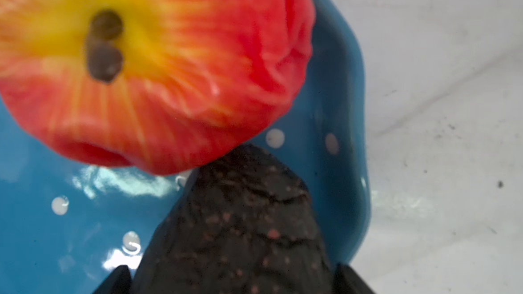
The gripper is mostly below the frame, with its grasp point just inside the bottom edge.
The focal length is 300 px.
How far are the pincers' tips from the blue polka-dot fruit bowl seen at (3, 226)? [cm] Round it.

About 10 cm.

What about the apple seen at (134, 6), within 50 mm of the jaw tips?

No.

